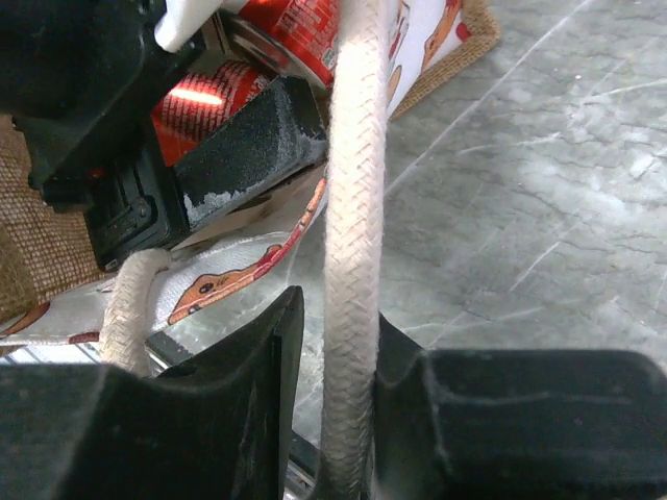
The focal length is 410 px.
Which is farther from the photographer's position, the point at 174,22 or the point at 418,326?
the point at 418,326

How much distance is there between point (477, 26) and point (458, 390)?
0.21 metres

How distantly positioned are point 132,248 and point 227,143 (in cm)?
5.2

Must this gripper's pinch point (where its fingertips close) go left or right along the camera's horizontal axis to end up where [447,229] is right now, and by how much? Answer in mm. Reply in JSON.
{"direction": "right", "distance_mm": 55}

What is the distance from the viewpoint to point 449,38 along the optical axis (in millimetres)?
189

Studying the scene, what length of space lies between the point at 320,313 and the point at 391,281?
42 millimetres

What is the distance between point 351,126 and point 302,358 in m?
0.17

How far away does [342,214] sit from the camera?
0.238 feet

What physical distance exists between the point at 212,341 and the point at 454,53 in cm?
20.4

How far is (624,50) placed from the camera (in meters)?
0.18

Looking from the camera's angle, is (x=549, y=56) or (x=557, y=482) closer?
(x=557, y=482)

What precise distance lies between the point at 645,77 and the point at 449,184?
0.09 m

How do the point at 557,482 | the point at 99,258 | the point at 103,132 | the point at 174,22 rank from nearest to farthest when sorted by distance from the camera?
the point at 557,482, the point at 174,22, the point at 103,132, the point at 99,258

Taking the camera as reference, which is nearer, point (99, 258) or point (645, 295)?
point (99, 258)

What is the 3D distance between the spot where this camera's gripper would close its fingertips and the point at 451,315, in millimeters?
75

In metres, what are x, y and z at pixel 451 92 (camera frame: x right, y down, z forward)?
(0.056, -0.078, 0.206)

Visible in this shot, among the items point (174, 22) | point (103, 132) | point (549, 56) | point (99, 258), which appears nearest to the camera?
point (174, 22)

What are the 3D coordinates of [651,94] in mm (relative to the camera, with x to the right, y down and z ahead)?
(135, -66, 176)

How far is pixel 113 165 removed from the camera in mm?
131

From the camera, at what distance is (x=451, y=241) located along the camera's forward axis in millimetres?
200

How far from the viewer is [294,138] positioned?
0.336 feet

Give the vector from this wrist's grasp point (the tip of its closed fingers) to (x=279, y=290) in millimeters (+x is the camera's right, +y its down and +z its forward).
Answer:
(-31, 7, 80)

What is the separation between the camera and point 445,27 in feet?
0.60

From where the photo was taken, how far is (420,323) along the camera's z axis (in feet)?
0.66

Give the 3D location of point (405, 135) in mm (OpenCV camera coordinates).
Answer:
(34, -58, 212)

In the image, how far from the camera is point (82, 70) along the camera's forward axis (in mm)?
101

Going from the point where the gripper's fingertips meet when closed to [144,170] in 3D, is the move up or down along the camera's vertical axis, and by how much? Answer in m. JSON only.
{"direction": "up", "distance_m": 0.040}
